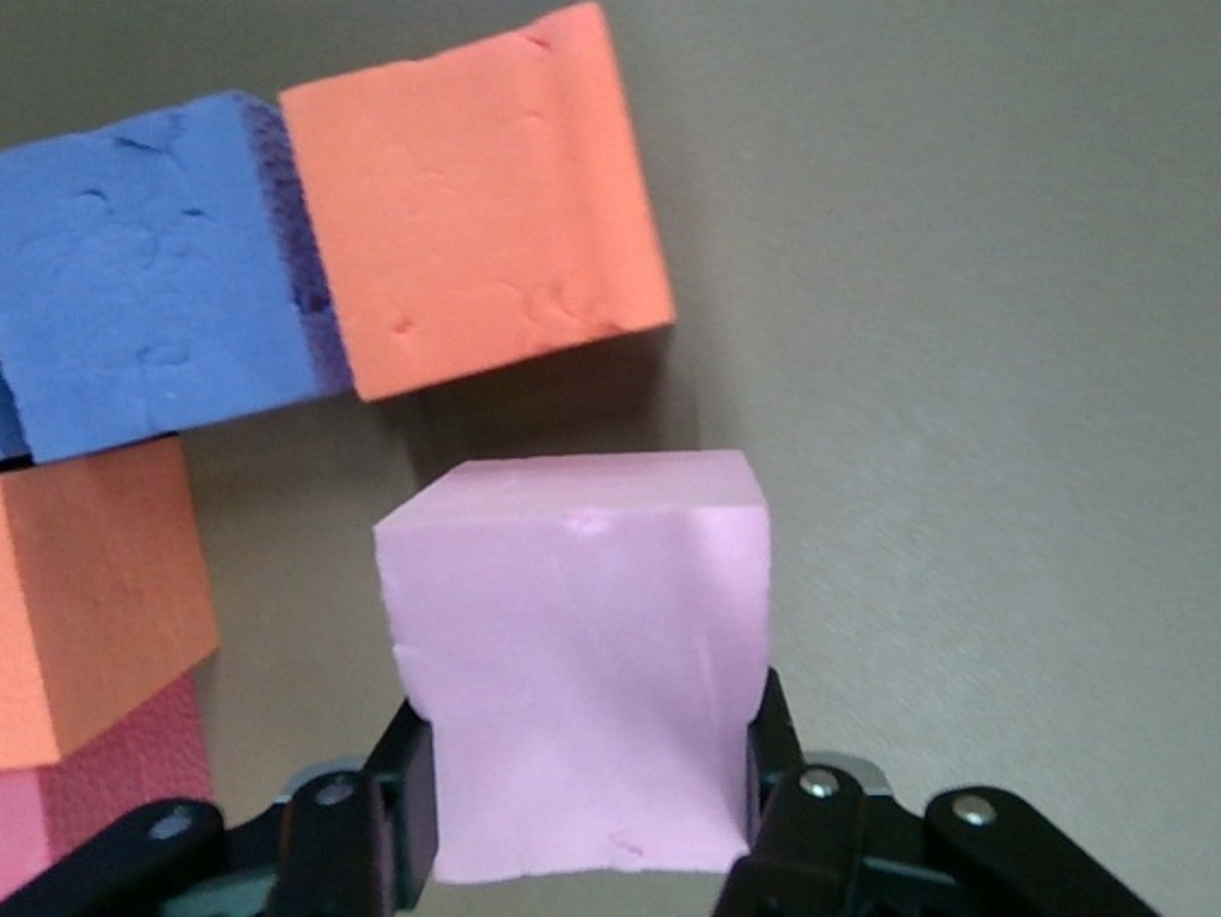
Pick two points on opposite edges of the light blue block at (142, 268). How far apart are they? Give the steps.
Real size ~ 5.8 cm
Endpoints: (106, 128), (184, 429)
Size in pixels = sqrt((184 - 106)**2 + (429 - 128)**2) = 311 px
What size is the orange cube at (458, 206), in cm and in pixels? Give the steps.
Real size ~ 6.1 cm
Endpoints: (319, 242), (637, 161)
Size in pixels = sqrt((637 - 319)**2 + (242 - 161)**2) = 328 px
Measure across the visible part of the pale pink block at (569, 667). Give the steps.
Real size ~ 5.9 cm
Endpoints: (400, 675), (766, 658)
Size in pixels = sqrt((766 - 400)**2 + (675 - 658)**2) = 366 px
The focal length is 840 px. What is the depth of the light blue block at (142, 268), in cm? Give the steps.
Distance from the camera = focal length * real size / size in pixels = 840 * 5.8 / 311 = 15.7 cm
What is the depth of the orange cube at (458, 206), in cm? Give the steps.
Distance from the camera = focal length * real size / size in pixels = 840 * 6.1 / 328 = 15.6 cm
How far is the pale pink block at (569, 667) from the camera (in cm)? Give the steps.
Distance from the camera = focal length * real size / size in pixels = 840 * 5.9 / 366 = 13.5 cm
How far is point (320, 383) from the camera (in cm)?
16.3
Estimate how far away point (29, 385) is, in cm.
16.3
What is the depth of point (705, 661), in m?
0.14
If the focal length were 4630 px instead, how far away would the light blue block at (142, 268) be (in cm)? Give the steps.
Distance from the camera = focal length * real size / size in pixels = 4630 * 5.8 / 311 = 86.3 cm
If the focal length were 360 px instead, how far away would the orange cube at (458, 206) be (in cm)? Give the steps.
Distance from the camera = focal length * real size / size in pixels = 360 * 6.1 / 328 = 6.7 cm
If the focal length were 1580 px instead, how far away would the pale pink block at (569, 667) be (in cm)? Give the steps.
Distance from the camera = focal length * real size / size in pixels = 1580 * 5.9 / 366 = 25.5 cm
